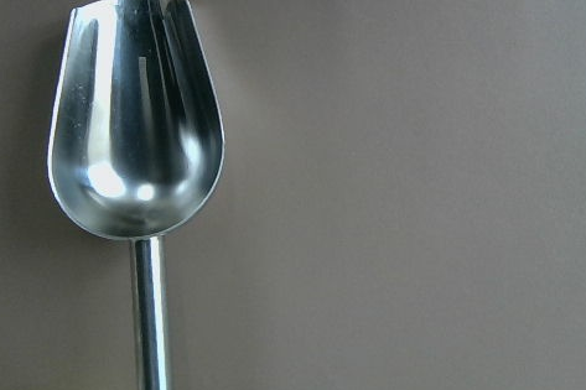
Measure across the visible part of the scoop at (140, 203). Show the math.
Actual span: about 7.8 cm
Endpoints: (53, 193), (199, 210)
Span in the image = sqrt((199 - 53)^2 + (210 - 193)^2) = 147 px
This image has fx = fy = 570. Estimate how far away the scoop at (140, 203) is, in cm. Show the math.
Distance = focal length * actual span / span in the image = 570 * 7.8 / 147 = 30.2 cm
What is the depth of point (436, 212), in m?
0.36
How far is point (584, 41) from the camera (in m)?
0.36
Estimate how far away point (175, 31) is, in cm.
34.1
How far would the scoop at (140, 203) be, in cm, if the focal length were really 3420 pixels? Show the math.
Distance = focal length * actual span / span in the image = 3420 * 7.8 / 147 = 181.5 cm
